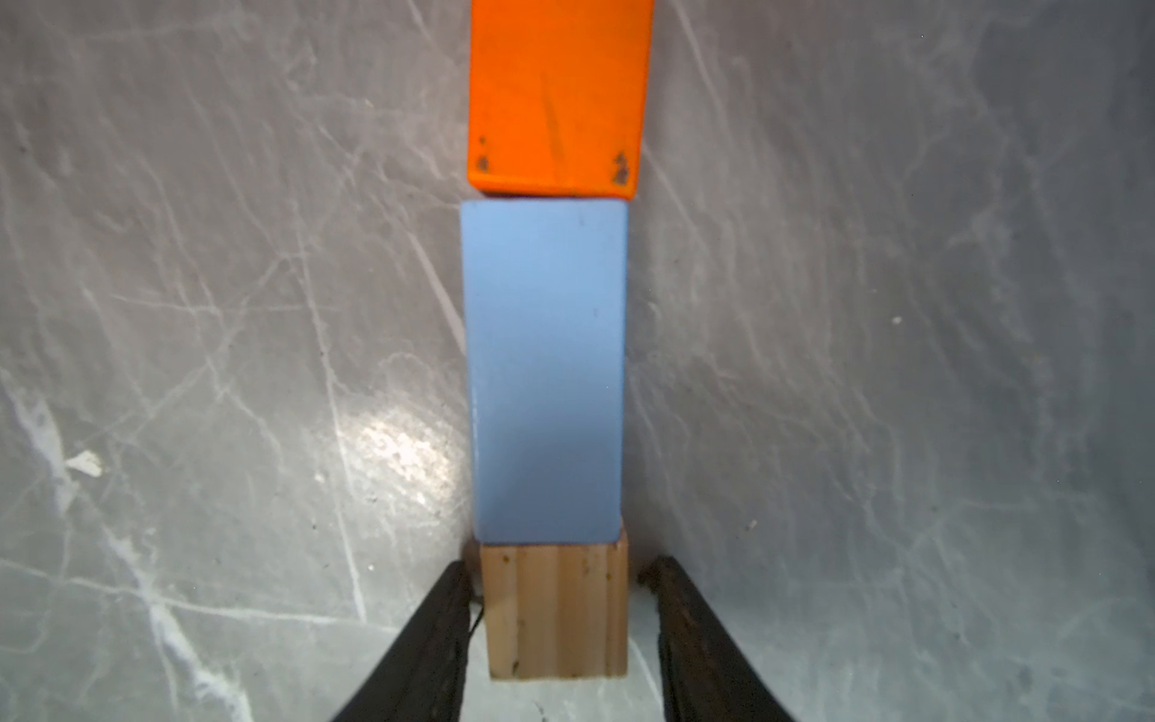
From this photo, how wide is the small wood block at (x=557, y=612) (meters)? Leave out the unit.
0.029
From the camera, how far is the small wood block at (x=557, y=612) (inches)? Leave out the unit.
3.2
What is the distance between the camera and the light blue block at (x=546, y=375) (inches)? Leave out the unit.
2.9
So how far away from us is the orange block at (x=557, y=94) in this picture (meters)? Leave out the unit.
0.066
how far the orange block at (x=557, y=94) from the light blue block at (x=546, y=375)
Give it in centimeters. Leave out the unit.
4.4
